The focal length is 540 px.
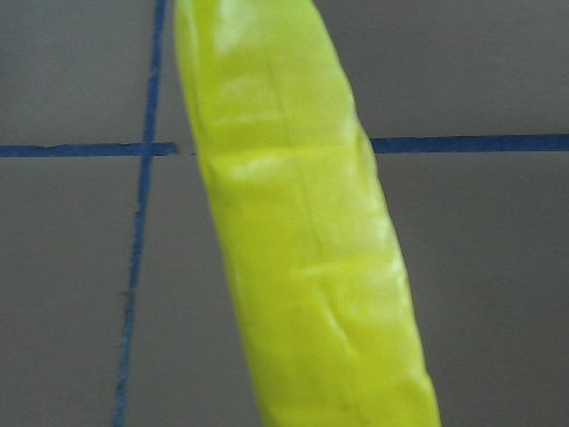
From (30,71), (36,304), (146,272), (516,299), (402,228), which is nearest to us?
(516,299)

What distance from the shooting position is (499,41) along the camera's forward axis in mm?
329

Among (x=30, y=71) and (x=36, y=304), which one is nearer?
(x=36, y=304)

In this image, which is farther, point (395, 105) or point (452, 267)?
point (395, 105)

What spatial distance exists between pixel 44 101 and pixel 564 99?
0.395m

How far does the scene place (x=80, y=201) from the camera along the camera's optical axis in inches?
16.91

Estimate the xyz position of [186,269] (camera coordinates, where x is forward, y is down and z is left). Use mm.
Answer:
(386, 40, 69)

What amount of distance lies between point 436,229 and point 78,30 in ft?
1.106

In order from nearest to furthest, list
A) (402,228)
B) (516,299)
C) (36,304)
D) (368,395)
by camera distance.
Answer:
(368,395), (516,299), (402,228), (36,304)

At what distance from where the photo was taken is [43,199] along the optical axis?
44.4 centimetres

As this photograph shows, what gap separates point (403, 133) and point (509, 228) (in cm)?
8.8

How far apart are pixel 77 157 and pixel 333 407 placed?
1.134 ft

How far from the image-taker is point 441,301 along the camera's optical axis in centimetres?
31.9

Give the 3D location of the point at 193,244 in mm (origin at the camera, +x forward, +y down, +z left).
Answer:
(387, 22, 64)

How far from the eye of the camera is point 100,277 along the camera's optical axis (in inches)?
16.21

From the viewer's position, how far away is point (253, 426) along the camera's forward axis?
1.149 ft

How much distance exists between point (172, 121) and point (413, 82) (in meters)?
0.180

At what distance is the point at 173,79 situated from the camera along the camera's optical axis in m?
0.414

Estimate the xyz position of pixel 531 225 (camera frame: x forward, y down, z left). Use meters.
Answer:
(0.307, 0.007, -0.144)

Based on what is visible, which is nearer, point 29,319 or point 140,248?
point 140,248

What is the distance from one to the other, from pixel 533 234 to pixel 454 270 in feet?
0.162

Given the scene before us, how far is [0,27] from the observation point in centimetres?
49.2

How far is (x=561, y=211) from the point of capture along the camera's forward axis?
0.302 metres
